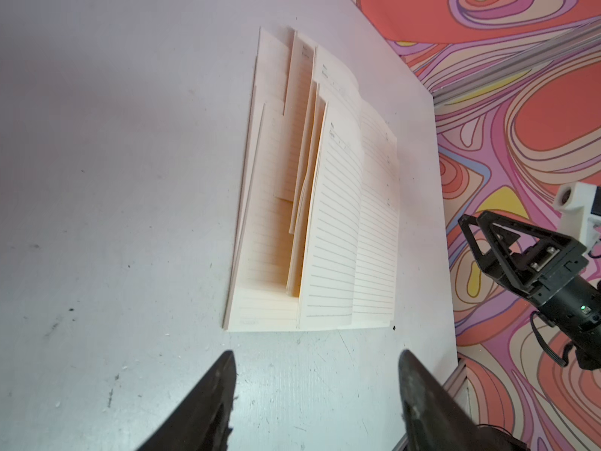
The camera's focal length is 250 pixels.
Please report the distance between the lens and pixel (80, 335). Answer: About 161 millimetres
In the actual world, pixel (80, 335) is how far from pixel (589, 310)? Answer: About 458 millimetres
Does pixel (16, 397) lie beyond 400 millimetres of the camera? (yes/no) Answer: No
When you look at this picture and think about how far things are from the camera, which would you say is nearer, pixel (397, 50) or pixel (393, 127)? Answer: Pixel (393, 127)
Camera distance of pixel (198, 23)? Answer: About 230 millimetres
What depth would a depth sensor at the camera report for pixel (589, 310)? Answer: About 256 millimetres
